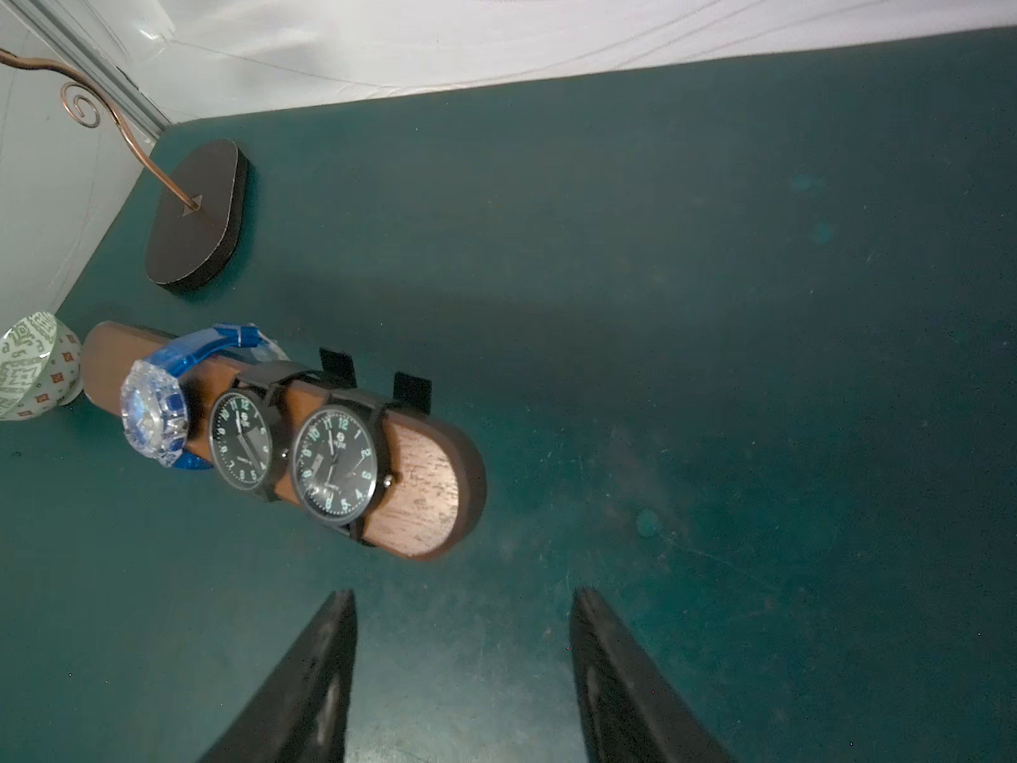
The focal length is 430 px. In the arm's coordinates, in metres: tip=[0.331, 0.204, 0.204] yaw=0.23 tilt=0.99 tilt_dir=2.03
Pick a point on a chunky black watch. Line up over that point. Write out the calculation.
Chunky black watch: at (248, 427)
Spot straight below the gripper: (560, 618)
Error right in the picture ≈ -0.097 m
Error up in the picture ≈ 0.062 m
Picture right, in the arm's axes = (cos(yaw), sin(yaw)) = (cos(0.23), sin(0.23)) = (0.974, 0.228)
Picture up, in the arm's axes = (-sin(yaw), cos(yaw)) = (-0.228, 0.974)
Move = error right × picture right + error up × picture up = -0.097 × (0.974, 0.228) + 0.062 × (-0.228, 0.974) = (-0.109, 0.038) m
Target = tip + move = (0.331, 0.204) + (-0.109, 0.038) = (0.222, 0.242) m
Distance to move = √((-0.109)² + 0.038²) = 0.115 m
Lined up already (within 0.02 m)? 0.115 ≥ 0.02, so no
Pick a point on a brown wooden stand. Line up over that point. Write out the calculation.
Brown wooden stand: at (431, 507)
Spot straight below the gripper: (560, 618)
Error right in the picture ≈ -0.023 m
Error up in the picture ≈ 0.031 m
Picture right, in the arm's axes = (cos(yaw), sin(yaw)) = (cos(0.23), sin(0.23)) = (0.974, 0.228)
Picture up, in the arm's axes = (-sin(yaw), cos(yaw)) = (-0.228, 0.974)
Move = error right × picture right + error up × picture up = -0.023 × (0.974, 0.228) + 0.031 × (-0.228, 0.974) = (-0.029, 0.025) m
Target = tip + move = (0.331, 0.204) + (-0.029, 0.025) = (0.302, 0.229) m
Distance to move = √((-0.029)² + 0.025²) = 0.038 m
Lined up already (within 0.02 m)? 0.038 ≥ 0.02, so no
